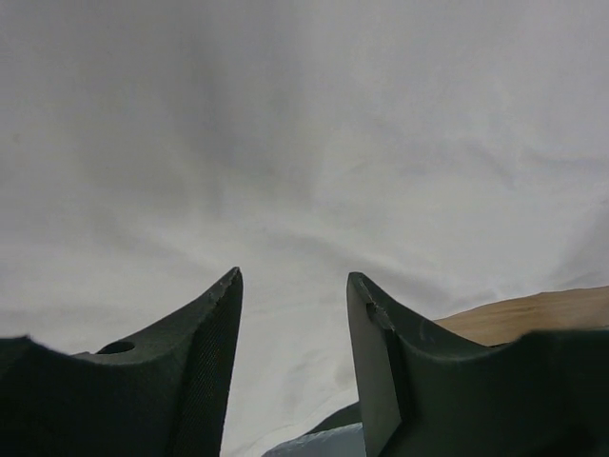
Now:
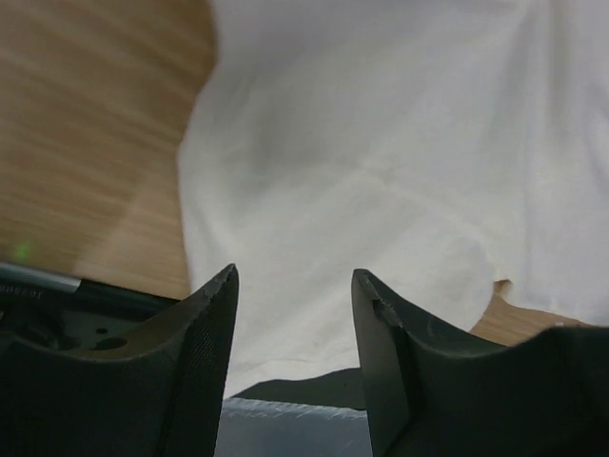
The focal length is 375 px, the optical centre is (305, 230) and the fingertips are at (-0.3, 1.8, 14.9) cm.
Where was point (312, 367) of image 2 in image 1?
[299, 426]
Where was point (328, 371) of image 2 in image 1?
[316, 424]
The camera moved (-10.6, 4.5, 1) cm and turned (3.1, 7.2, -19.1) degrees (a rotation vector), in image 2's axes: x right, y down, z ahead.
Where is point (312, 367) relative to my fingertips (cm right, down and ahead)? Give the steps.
Match in image 1: (299, 426)
Lens distortion: small
With the camera's turn undone = (299, 426) rotated by (-3.1, -7.2, 19.1) degrees = (180, 435)
Shift in x = 180 - 312 = -132 px
Pixels from centre = 180 - 305 = -125 px
Depth = (focal length * move right - pixels from centre * move ahead) / shift = (375 * (-10.6) - (-125) * 1) / (-132) = (-3975 - (-125)) / (-132) = -3850 / (-132) = 29.2 cm
Right of the camera = (x - centre x) * depth / focal length = (312 - 305) * 29.2 / 375 = 0.5 cm
Down from the camera = (y - centre y) * depth / focal length = (367 - 230) * 29.2 / 375 = 10.7 cm
From the fingertips = (right, down, depth) - fingertips = (0.5, 10.7, 29.2) - (-0.3, 1.8, 14.9) = (0.8, 8.9, 14.3) cm
Between the fingers? no
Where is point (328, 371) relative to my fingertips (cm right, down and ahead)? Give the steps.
Match in image 1: (316, 424)
Lens distortion: small
With the camera's turn undone = (316, 424) rotated by (-3.1, -7.2, 19.1) degrees = (199, 438)
Shift in x = 199 - 328 = -129 px
Pixels from centre = 199 - 305 = -106 px
Depth = (focal length * move right - pixels from centre * move ahead) / shift = (375 * (-10.6) - (-106) * 1) / (-129) = (-3975 - (-106)) / (-129) = -3869 / (-129) = 30.0 cm
Right of the camera = (x - centre x) * depth / focal length = (328 - 305) * 30.0 / 375 = 1.8 cm
Down from the camera = (y - centre y) * depth / focal length = (371 - 230) * 30.0 / 375 = 11.3 cm
From the fingertips = (right, down, depth) - fingertips = (1.8, 11.3, 30.0) - (-0.3, 1.8, 14.9) = (2.1, 9.5, 15.1) cm
Between the fingers? no
